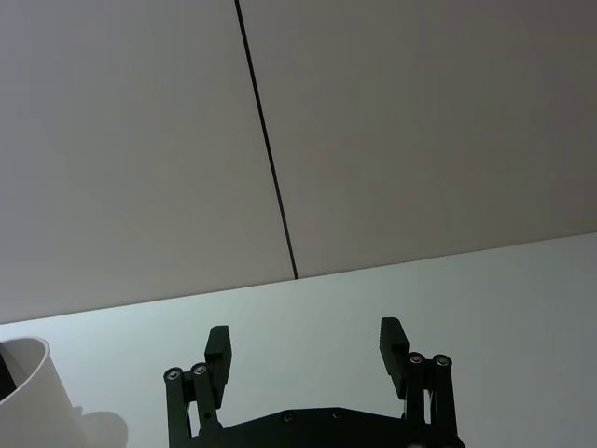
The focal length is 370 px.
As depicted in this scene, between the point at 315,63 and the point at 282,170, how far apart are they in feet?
0.408

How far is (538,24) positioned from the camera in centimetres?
36.1

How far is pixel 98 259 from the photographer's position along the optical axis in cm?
49.4

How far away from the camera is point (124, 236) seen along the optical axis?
47.9 cm

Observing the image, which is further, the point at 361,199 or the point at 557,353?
the point at 361,199

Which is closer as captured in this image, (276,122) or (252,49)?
(252,49)

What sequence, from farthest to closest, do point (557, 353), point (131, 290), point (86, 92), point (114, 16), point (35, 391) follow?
1. point (131, 290)
2. point (86, 92)
3. point (114, 16)
4. point (557, 353)
5. point (35, 391)

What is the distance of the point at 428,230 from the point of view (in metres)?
0.486

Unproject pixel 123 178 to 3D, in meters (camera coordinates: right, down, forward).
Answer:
(-0.210, -0.055, 0.445)

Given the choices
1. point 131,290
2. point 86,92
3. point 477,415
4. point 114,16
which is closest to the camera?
point 477,415

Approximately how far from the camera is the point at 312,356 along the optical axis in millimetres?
380

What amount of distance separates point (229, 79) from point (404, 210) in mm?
263

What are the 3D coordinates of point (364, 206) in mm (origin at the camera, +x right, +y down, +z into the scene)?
(86, -22, 467)

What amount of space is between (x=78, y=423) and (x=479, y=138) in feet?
1.575

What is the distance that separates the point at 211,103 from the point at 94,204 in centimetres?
20.1

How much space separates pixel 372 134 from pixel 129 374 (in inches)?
15.31

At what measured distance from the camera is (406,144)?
0.425 meters

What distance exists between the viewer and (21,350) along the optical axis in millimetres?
288

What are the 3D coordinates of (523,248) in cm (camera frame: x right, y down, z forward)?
(29.8, 3.2, 47.8)

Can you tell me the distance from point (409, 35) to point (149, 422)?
461mm

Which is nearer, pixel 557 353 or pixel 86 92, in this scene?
pixel 557 353

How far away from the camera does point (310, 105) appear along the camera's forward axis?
0.403 metres

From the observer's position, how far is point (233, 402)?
350 millimetres
